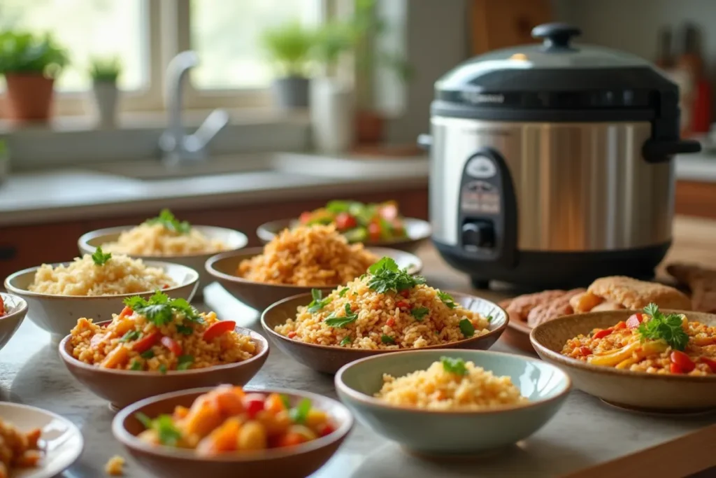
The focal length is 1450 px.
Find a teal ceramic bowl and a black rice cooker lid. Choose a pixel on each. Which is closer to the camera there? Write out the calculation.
Teal ceramic bowl: pixel (453, 423), depth ≈ 106.1 cm
Black rice cooker lid: pixel (557, 84), depth ≈ 153.0 cm
Comparison: 106.1 < 153.0
Answer: teal ceramic bowl
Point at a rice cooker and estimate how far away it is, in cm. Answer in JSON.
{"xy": [554, 163], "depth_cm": 155.1}
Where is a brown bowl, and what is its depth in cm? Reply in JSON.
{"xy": [347, 356], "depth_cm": 122.6}
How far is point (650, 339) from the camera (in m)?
1.21
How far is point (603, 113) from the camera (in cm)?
153.4
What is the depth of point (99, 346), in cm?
118.2
